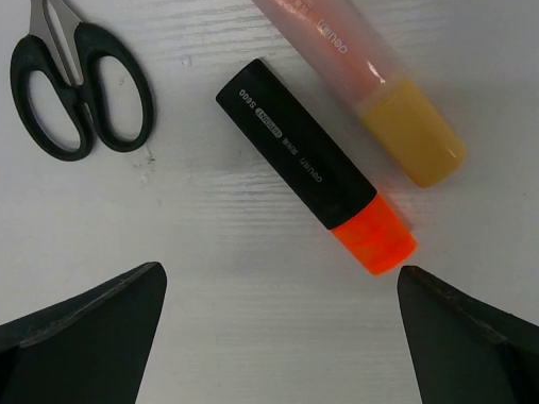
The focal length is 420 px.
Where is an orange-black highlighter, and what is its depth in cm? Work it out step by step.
Location: (304, 155)
Edge pixels: (293, 191), (341, 150)
Span in the image = sqrt((341 - 293)^2 + (191 - 150)^2) = 63 px
Actual span: about 2.6 cm
Depth = focal length * actual span / span in the image = 420 * 2.6 / 63 = 17.3 cm
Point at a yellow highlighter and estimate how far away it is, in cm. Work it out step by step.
Location: (302, 1)
Edge pixels: (324, 78), (375, 33)
Span in the image = sqrt((375 - 324)^2 + (78 - 33)^2) = 68 px
Actual span: about 2.4 cm
Depth = focal length * actual span / span in the image = 420 * 2.4 / 68 = 14.8 cm
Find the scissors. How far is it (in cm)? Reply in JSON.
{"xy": [39, 52], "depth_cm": 16.4}
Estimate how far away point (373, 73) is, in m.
0.150
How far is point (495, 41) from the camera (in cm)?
15.3
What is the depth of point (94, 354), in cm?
9.8
